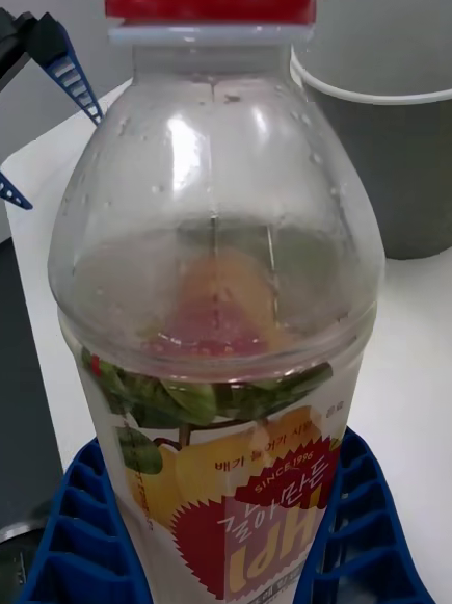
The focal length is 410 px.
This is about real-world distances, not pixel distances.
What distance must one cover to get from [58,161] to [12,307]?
1114 mm

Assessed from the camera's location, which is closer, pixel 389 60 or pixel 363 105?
pixel 363 105

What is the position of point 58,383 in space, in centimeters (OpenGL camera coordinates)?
(-21.3, -10.3, -51.3)

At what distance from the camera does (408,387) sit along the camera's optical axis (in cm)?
39.5

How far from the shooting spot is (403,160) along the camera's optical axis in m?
0.32

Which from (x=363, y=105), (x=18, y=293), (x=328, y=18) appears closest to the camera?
(x=363, y=105)

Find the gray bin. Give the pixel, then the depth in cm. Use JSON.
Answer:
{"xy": [399, 145], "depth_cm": 30.4}

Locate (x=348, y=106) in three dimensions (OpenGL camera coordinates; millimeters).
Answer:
(87, 139, -291)

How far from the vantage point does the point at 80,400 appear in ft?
1.61

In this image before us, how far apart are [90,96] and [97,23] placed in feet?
3.87

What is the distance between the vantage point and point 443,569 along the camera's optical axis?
0.32 m

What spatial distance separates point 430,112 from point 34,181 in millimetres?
680

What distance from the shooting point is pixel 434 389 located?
0.39 m

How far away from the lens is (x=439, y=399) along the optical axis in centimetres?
38.3

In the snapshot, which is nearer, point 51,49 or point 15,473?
point 51,49

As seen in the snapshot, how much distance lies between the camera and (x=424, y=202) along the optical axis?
36.2cm

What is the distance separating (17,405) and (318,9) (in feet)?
4.86

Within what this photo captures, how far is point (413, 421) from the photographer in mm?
380

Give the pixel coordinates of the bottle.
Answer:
(219,311)
